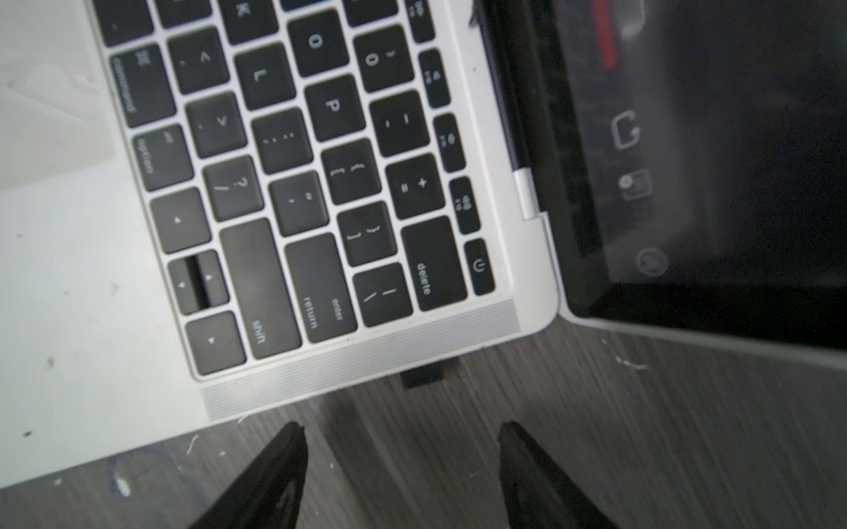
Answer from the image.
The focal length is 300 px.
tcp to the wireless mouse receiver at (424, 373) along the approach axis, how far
1.3 cm

